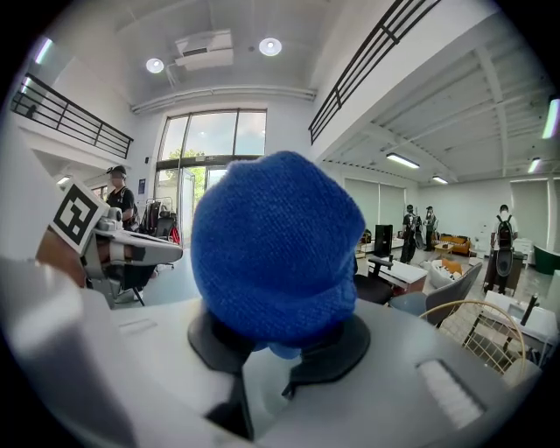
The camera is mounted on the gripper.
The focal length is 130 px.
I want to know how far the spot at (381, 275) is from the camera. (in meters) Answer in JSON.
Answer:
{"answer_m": 1.18}
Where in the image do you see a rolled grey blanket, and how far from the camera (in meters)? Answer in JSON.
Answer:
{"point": null, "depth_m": null}
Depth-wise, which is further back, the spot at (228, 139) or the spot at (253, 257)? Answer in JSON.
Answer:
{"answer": "spot at (228, 139)"}
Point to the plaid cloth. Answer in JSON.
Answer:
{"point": null}
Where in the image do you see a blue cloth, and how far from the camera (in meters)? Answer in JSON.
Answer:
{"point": [273, 249], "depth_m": 0.05}
